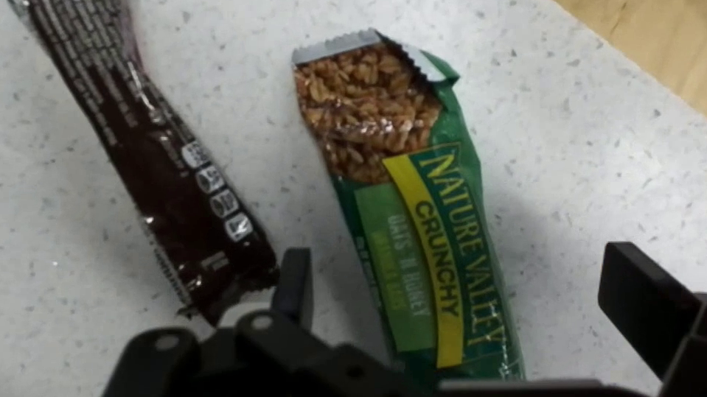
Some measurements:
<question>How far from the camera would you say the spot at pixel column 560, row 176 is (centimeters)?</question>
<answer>17.9 centimeters</answer>
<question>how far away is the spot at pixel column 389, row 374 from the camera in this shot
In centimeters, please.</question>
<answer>8.8 centimeters</answer>
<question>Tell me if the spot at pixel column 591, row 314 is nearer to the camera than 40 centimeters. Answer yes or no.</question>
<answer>Yes</answer>
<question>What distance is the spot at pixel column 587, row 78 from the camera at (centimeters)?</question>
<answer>17.5 centimeters</answer>
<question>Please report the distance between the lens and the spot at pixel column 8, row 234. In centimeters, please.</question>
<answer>19.0 centimeters</answer>
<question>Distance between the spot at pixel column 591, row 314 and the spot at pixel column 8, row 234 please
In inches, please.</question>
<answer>8.1 inches</answer>
